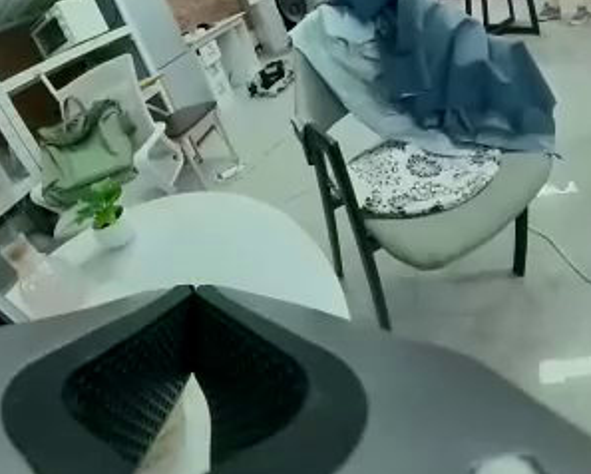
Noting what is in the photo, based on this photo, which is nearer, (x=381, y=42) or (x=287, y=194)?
(x=381, y=42)

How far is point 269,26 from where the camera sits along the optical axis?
3273mm

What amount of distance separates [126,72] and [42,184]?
0.59 m

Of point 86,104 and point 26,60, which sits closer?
point 86,104

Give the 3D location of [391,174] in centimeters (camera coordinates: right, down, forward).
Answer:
(20.3, -12.3, 64.5)

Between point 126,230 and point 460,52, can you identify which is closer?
point 126,230

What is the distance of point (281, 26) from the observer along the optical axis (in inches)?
129.78

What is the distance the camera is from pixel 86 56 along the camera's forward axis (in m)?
1.29

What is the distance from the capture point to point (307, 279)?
28.1cm

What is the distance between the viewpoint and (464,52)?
57.4 cm

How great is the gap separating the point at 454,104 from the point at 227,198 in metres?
0.57

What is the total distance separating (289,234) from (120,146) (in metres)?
0.98

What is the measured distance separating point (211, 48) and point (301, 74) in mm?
2058

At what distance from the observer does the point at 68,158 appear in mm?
961

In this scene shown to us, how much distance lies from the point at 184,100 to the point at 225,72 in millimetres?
914

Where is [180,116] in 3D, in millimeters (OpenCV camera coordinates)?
(-628, -657, 1494)

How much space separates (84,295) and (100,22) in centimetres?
164.1

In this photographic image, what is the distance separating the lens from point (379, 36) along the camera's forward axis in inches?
23.62

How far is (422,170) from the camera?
63.9cm

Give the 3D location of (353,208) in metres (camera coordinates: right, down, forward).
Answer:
(0.105, -0.050, 0.567)

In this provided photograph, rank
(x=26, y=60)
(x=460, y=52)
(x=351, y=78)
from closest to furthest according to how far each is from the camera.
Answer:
(x=460, y=52)
(x=351, y=78)
(x=26, y=60)

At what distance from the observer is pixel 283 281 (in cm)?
28.6

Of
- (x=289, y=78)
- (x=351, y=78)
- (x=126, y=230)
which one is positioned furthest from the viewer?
(x=289, y=78)
